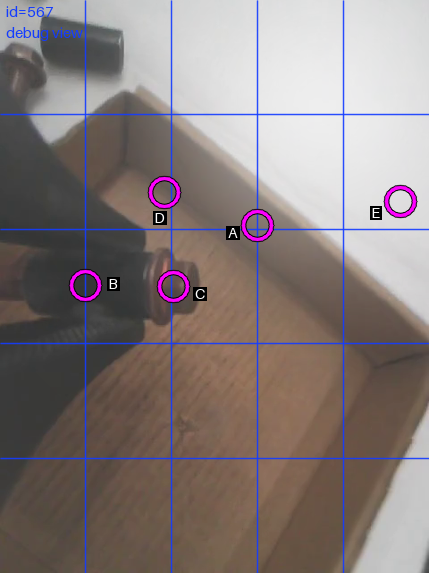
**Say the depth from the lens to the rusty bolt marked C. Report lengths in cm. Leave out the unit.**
10.1

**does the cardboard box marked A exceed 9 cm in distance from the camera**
yes

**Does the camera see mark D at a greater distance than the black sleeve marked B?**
yes

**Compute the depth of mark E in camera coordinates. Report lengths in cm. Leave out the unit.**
23.2

